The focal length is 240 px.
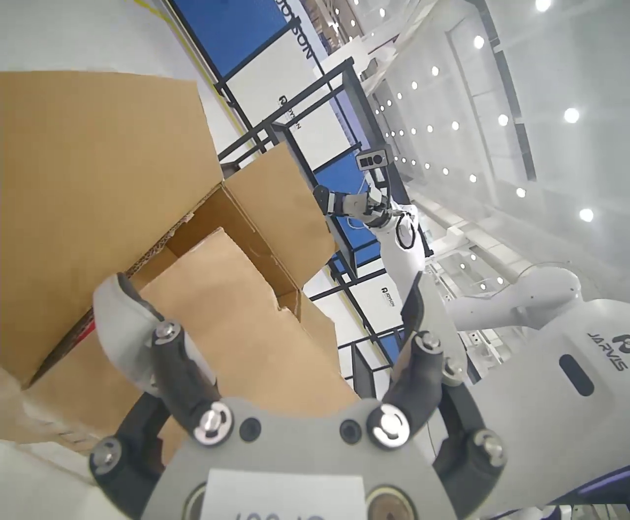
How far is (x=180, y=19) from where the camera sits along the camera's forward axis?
7.500ft

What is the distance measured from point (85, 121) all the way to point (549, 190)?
598.2cm

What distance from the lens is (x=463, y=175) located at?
555.5 centimetres

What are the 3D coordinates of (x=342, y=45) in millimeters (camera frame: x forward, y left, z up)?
(4169, -771, 4046)

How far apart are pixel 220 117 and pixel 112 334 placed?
2890 millimetres

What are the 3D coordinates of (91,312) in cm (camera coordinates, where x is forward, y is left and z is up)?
(12.7, 11.8, -2.7)

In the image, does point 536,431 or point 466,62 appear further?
point 466,62

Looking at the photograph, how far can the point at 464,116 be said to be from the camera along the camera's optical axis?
15.642 feet

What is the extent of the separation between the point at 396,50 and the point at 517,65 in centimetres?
218.5

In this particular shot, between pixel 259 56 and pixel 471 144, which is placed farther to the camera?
pixel 471 144

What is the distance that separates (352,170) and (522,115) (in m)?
3.694

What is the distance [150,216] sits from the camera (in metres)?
0.176

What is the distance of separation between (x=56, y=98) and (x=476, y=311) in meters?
0.733

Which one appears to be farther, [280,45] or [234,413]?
[280,45]

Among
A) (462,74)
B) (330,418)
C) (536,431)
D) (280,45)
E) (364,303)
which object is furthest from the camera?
(462,74)

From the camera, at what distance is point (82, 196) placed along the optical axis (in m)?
0.126

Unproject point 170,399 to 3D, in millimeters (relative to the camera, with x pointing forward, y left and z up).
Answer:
(63, 36, -37)

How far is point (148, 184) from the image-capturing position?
177mm

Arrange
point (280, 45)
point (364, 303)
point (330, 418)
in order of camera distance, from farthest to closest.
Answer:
point (364, 303)
point (280, 45)
point (330, 418)

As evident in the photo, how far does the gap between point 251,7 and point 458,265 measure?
6.013m

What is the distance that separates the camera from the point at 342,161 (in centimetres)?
276.5

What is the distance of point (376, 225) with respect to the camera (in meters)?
0.480

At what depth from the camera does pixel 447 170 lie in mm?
5610
